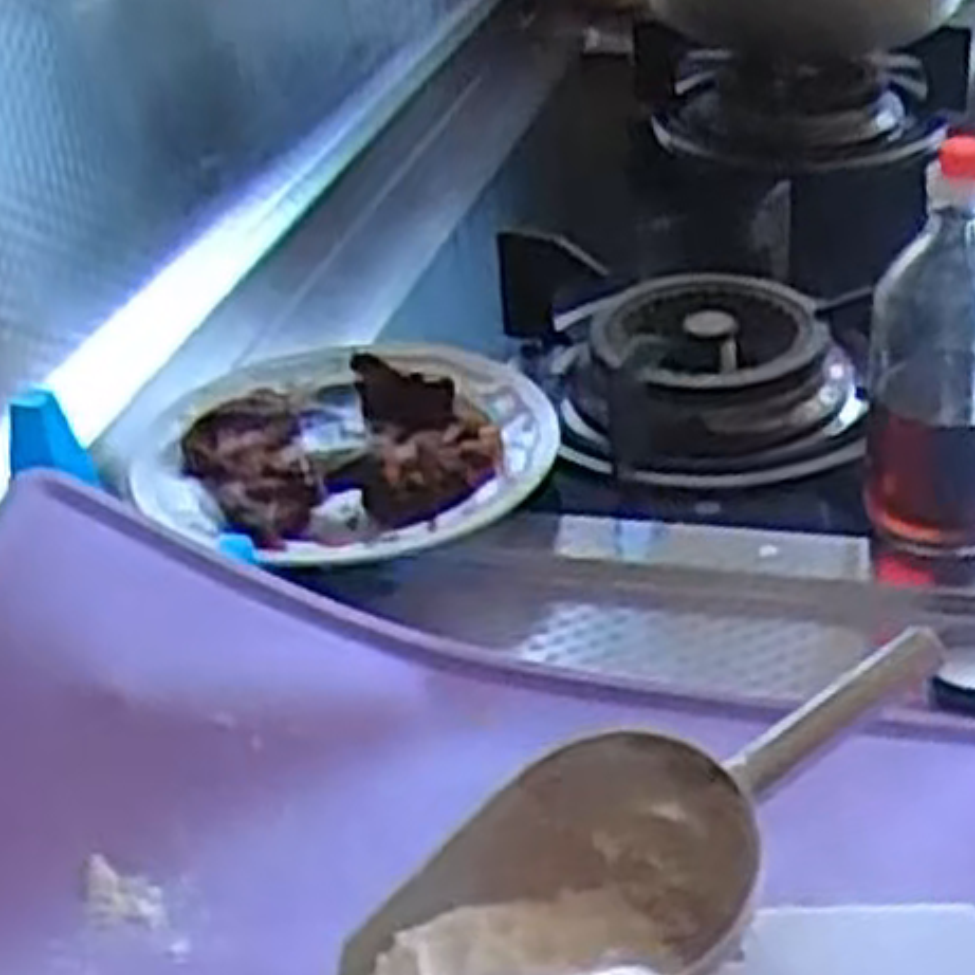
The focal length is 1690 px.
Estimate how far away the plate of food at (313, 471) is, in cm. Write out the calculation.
Edge pixels: (121, 484), (560, 441)
Physical size ≈ 21.2 cm
Apparent size = √((560 - 121)² + (484 - 441)²) = 441 px
Distance from the camera = focal length · physical size / apparent size = 1690 · 21.2 / 441 = 81.2 cm
